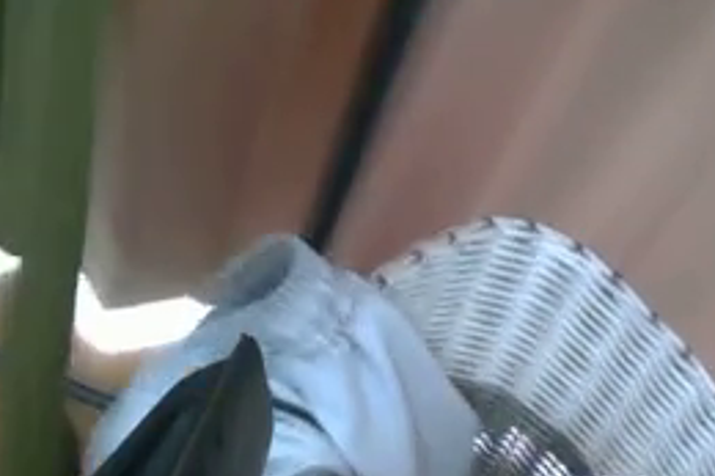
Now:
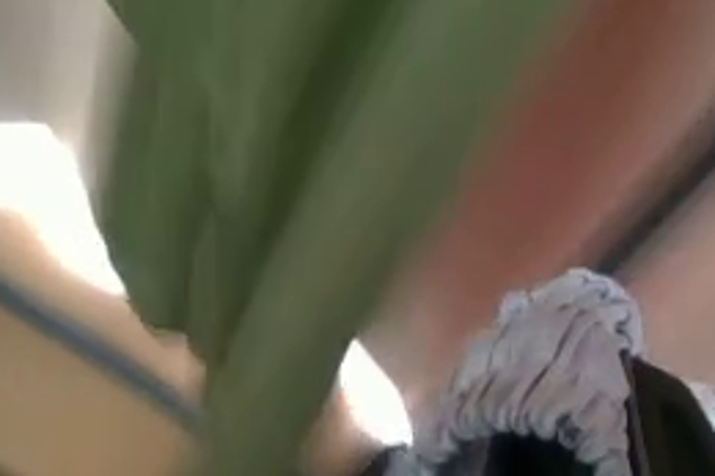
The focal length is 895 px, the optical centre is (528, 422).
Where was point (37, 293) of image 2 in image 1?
out of view
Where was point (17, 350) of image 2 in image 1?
out of view
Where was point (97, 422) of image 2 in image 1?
out of view
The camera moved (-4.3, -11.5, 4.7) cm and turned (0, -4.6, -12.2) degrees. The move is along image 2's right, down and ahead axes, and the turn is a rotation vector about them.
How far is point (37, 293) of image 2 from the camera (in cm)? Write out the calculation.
Match in image 1: out of view, so can't triangulate
Depth by eye ~ 80.2 cm
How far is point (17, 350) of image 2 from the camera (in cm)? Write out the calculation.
Match in image 1: out of view, so can't triangulate
Depth by eye ~ 78.0 cm
